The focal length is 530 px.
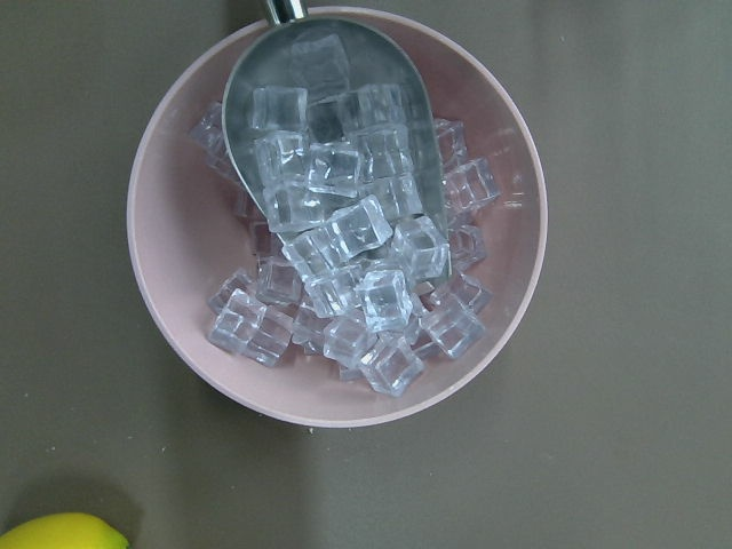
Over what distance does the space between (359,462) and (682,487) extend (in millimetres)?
217

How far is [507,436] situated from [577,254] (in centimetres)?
12.9

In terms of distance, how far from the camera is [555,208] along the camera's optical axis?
34.9 cm

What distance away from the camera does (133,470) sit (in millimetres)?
353

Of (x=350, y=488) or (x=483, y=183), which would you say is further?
(x=350, y=488)

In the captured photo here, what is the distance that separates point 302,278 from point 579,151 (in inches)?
8.14

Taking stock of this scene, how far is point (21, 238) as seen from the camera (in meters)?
0.35

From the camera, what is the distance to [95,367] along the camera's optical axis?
351mm

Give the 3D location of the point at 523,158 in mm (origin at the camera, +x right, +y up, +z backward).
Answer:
(76, 56, -260)

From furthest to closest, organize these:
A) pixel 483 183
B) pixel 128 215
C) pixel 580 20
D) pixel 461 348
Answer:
pixel 580 20
pixel 483 183
pixel 461 348
pixel 128 215

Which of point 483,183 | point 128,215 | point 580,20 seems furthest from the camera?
point 580,20

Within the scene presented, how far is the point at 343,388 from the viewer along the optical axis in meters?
0.29

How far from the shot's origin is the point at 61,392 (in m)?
0.35

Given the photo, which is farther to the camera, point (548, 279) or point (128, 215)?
point (548, 279)

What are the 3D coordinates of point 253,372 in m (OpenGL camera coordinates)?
(-0.061, -0.053, -0.283)

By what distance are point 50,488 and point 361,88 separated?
32.8 centimetres

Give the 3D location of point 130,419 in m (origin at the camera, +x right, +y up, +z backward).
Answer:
(-0.157, -0.098, -0.352)

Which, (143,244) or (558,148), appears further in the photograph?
(558,148)

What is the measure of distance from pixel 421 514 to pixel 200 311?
0.20 metres

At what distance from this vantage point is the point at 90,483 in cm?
35.3

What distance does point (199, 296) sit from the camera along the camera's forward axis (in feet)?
0.96

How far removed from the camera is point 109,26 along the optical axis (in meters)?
0.35

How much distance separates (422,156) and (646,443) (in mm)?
253
